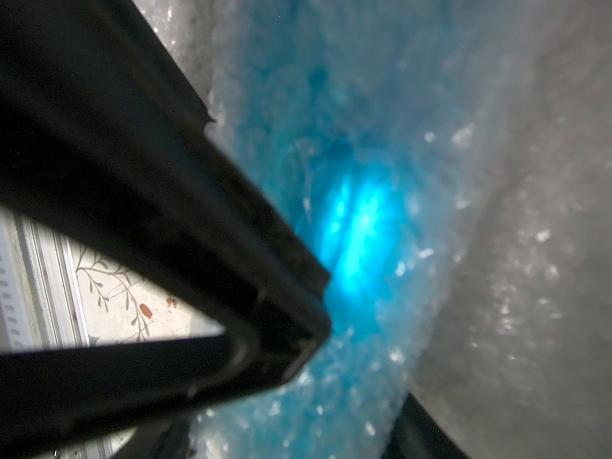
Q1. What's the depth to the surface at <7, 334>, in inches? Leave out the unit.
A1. 9.5

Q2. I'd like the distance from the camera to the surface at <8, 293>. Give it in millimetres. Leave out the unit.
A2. 226

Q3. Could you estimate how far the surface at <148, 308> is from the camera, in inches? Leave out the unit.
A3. 6.1

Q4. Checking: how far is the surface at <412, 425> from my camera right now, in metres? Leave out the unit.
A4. 0.065

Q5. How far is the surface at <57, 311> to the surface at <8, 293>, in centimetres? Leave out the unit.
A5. 8.2

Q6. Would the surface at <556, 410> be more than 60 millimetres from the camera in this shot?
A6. yes

